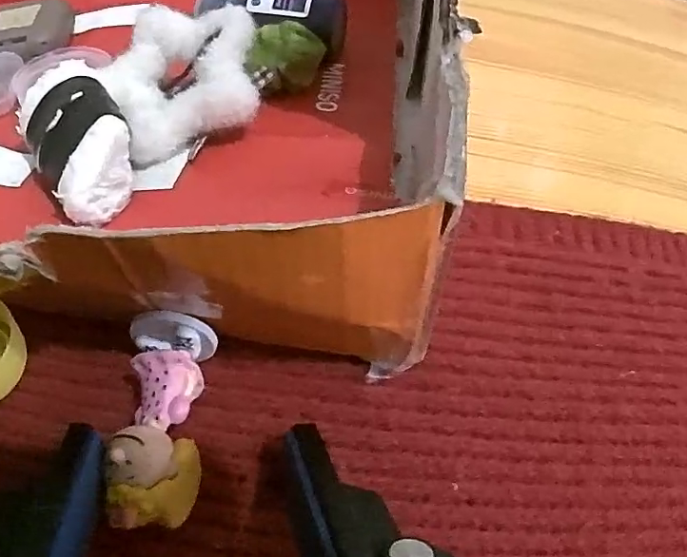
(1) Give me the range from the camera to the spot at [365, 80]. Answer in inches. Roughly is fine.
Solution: 8in
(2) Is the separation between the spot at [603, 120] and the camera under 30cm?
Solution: yes
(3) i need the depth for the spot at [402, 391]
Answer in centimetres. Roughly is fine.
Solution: 14cm
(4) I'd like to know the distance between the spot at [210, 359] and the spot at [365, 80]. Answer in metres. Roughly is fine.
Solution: 0.13m
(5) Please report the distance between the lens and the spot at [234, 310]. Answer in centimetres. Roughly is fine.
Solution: 12cm
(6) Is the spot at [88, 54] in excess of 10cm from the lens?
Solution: yes
